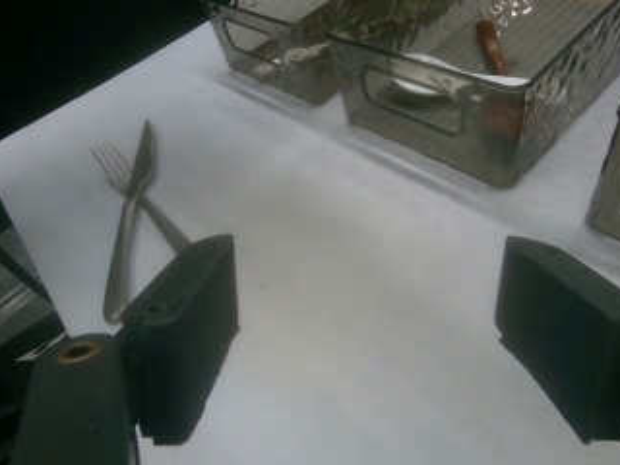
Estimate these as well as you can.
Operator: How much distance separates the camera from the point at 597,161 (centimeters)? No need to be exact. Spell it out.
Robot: twenty-six centimetres
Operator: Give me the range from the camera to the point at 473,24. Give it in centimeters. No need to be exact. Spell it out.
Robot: thirty-nine centimetres
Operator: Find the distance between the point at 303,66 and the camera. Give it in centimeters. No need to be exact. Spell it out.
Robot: thirty-five centimetres
